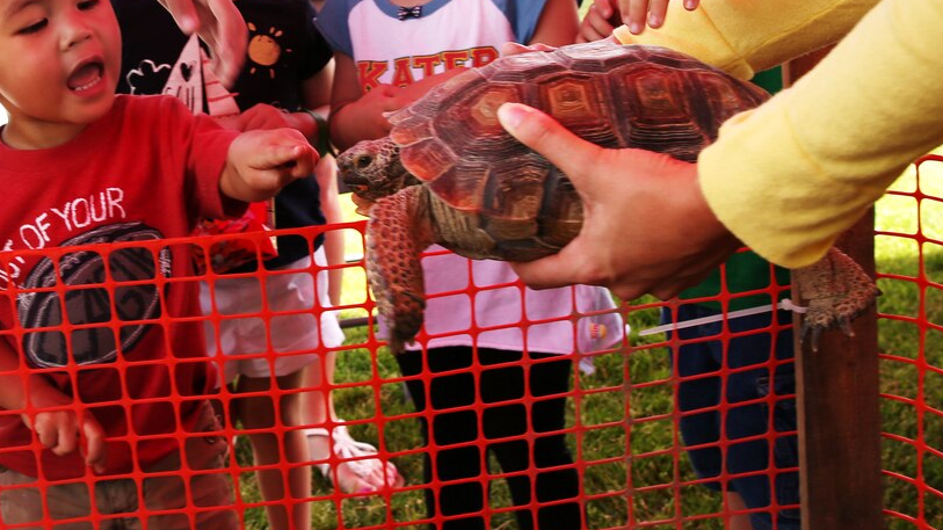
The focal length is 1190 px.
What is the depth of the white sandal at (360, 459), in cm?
372.5
